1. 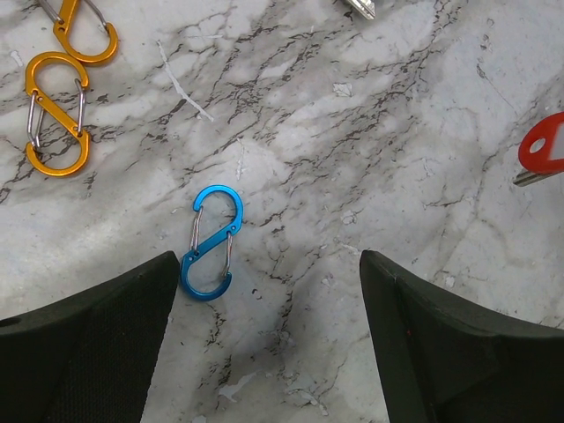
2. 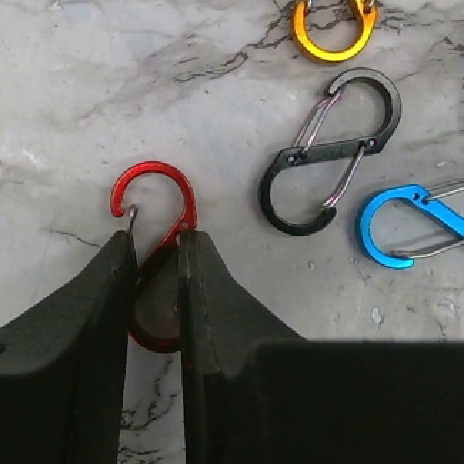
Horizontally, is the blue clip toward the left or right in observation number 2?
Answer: Right
